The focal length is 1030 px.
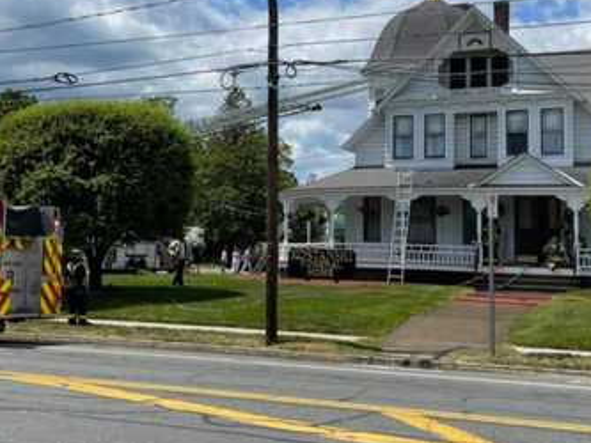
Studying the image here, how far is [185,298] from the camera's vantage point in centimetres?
2912

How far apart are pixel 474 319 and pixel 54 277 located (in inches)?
400

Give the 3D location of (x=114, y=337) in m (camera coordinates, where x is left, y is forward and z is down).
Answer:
(3.86, 21.88, 2.49)

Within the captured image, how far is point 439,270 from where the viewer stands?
36015mm

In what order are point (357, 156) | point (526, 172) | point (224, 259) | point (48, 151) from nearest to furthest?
point (48, 151), point (526, 172), point (357, 156), point (224, 259)

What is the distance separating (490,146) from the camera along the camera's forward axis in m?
37.9

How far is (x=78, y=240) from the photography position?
28.5m

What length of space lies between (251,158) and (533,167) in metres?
38.4

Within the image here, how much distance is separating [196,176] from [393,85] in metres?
11.7

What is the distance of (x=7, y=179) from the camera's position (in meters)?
28.8

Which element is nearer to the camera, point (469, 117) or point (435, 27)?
point (469, 117)

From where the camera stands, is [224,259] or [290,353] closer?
[290,353]

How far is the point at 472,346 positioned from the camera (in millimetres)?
20713

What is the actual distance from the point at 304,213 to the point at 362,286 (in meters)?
31.6

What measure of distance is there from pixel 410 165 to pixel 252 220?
105 ft

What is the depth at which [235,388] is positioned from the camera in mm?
13374

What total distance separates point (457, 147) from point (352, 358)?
2024 cm

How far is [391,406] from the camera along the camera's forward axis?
12.1 metres

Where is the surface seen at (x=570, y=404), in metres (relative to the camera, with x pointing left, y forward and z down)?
(-3.31, 13.16, 2.22)

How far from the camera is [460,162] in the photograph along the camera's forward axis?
38107 millimetres

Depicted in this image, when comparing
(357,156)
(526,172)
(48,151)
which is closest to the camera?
(48,151)

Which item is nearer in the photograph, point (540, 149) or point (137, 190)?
point (137, 190)

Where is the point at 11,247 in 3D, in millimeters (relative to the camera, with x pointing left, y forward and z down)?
(5702, 20300, 532)
